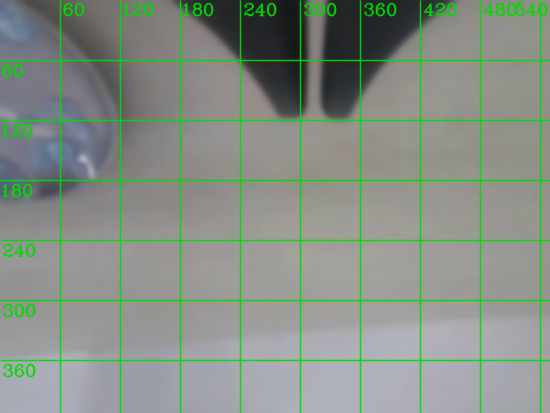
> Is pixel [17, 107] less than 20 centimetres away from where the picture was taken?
No.
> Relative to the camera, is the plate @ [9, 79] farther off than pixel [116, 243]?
No.
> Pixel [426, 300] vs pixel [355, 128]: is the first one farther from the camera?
Yes.
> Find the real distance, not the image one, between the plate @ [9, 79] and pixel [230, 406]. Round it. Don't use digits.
Thirty-eight centimetres.
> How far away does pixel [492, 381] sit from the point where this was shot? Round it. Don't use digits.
Fifty-two centimetres.
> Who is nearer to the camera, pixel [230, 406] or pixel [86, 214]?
Pixel [86, 214].
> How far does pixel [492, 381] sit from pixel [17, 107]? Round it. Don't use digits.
Forty-six centimetres.
